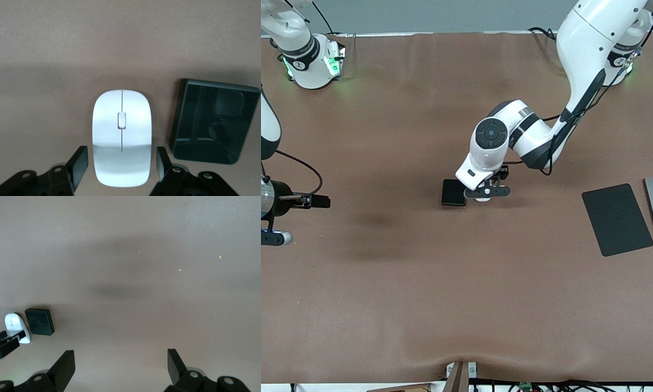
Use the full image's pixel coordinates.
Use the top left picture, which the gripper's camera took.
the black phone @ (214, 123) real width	2.9 inches
